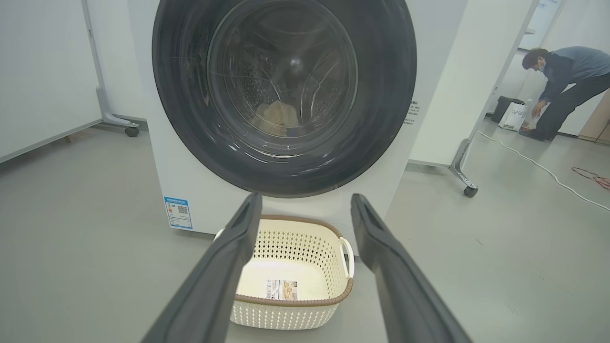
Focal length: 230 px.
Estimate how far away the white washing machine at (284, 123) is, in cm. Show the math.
Actual size ≈ 55.7 cm
Opposite edges: (148, 123), (420, 123)
Size in pixels = 420 − 148 = 272 px
Distance = focal length × actual size / size in pixels = 230 × 55.7 / 272 = 47.1 cm
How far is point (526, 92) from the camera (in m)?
2.85
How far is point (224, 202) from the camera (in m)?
0.58
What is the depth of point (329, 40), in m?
0.40
